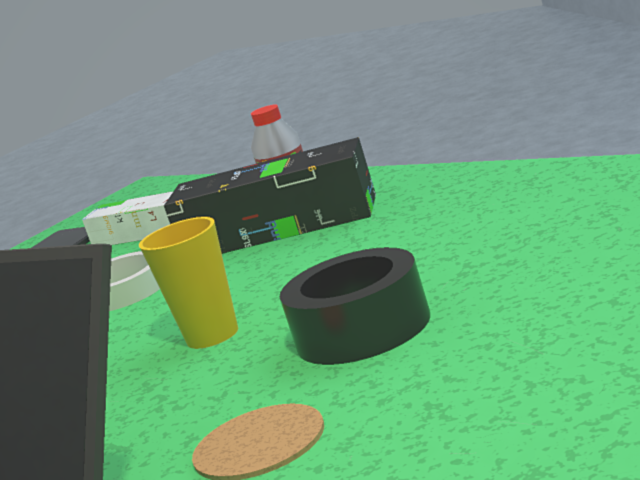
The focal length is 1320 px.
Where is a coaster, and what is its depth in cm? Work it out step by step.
Location: (258, 442)
Endpoints: (194, 466), (322, 418)
Size in the image = √((322 − 194)² + (466 − 418)²) = 137 px
True size ≈ 9.4 cm
Depth = focal length × true size ÷ size in the image = 1320 × 9.4 ÷ 137 = 90.6 cm
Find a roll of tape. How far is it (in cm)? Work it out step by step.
Location: (358, 313)
Endpoints: (289, 327), (422, 285)
Size in the image = √((422 − 289)² + (327 − 285)²) = 139 px
True size ≈ 10.8 cm
Depth = focal length × true size ÷ size in the image = 1320 × 10.8 ÷ 139 = 102.6 cm
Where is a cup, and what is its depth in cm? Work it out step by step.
Location: (193, 280)
Endpoints: (173, 223), (213, 345)
Size in the image = √((213 − 173)² + (345 − 223)²) = 128 px
True size ≈ 11.2 cm
Depth = focal length × true size ÷ size in the image = 1320 × 11.2 ÷ 128 = 115.5 cm
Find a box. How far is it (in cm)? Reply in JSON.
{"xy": [280, 196], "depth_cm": 132.2}
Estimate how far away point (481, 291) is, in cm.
105.5
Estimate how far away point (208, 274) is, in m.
1.097
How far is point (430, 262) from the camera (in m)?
1.150
